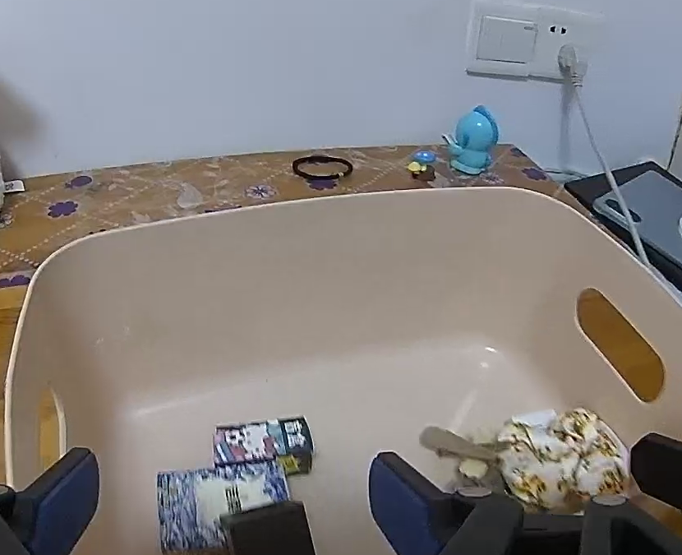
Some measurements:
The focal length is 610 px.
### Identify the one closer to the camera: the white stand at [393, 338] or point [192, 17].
I can't see the white stand here.

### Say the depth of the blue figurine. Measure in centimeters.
60.9 centimeters

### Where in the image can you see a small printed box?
[264, 441]

